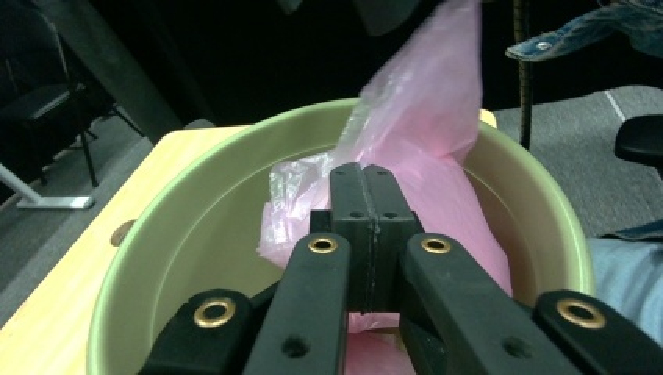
[request] Distance of point (193,277) from the lens? Answer in m.
[reply] 0.211 m.
[request] Checking: how far is the bin @ (194,171) from point (641,128)? Answer in m.
[reply] 0.518 m.
[request] Which one is more distant from the lens: the bag @ (422,141) or the bin @ (194,171)?
[reply] The bin.
[request] Where along the depth axis is point (93,175), counting from the camera? Answer in m.
[reply] 1.800 m.
[request] Q: distance between point (93,175) and the bag @ (422,141)? Answer in m.
[reply] 2.109 m.
[request] Camera distance of point (158,146)? Answer in m.
[reply] 0.650 m.
